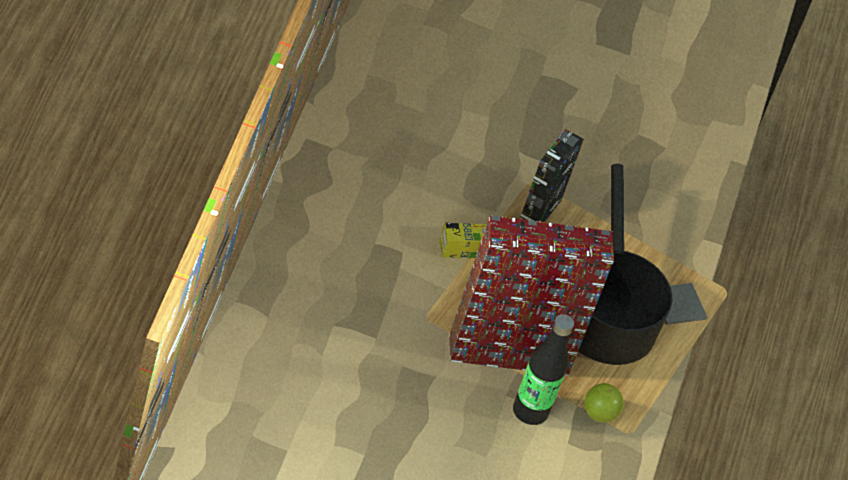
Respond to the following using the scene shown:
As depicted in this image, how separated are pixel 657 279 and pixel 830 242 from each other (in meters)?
1.620

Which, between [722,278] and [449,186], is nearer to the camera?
[449,186]

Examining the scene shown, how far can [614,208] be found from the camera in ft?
18.219

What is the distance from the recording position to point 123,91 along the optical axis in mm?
6921

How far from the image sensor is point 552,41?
19.446 feet

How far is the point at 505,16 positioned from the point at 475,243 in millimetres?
580

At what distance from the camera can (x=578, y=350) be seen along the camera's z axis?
17.972ft

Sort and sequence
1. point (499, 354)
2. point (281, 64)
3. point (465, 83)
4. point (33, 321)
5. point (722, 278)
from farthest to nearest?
point (722, 278) > point (33, 321) > point (465, 83) > point (499, 354) > point (281, 64)

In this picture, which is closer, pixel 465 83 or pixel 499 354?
pixel 499 354

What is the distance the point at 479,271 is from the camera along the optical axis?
17.222 feet

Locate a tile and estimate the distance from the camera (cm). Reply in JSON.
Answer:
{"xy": [685, 305], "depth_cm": 558.4}

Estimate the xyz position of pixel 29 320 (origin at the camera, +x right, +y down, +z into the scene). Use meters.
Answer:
(-0.766, 0.156, 6.488)

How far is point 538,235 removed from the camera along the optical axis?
205.29 inches

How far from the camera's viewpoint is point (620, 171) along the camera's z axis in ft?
18.334

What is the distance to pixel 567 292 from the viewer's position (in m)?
5.277

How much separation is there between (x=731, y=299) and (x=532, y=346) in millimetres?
1587

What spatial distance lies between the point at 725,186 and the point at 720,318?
110.5 centimetres

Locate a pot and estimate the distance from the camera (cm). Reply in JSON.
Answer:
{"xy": [626, 297], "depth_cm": 557.1}

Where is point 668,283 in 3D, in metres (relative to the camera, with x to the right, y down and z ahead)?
(0.401, 0.071, 5.487)
